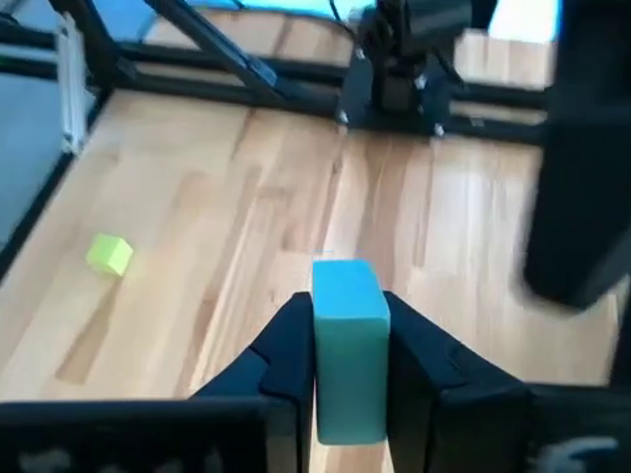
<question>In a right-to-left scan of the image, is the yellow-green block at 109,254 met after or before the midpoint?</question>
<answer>after</answer>
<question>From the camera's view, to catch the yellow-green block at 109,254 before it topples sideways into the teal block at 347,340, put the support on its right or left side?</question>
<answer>right</answer>
